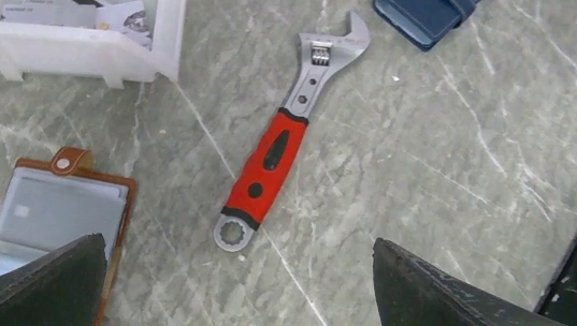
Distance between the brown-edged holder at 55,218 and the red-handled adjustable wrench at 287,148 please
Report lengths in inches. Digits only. 7.8
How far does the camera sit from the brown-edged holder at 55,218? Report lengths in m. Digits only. 0.359
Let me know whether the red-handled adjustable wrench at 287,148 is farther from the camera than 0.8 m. no
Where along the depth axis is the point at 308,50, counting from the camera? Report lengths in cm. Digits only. 43.7
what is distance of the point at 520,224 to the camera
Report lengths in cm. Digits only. 42.3
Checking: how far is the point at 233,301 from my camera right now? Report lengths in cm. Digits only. 36.7
